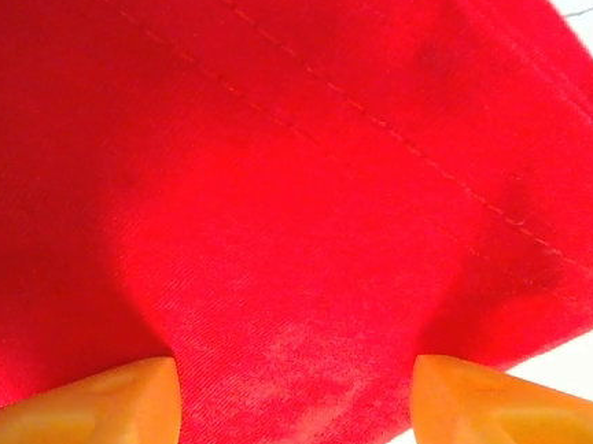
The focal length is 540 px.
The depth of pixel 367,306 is 8.5 cm.
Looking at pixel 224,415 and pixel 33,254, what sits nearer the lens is pixel 33,254.
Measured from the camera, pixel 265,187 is 7.1 cm away.
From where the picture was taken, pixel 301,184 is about 7.1 cm away.
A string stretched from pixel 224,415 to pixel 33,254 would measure 4.3 cm.
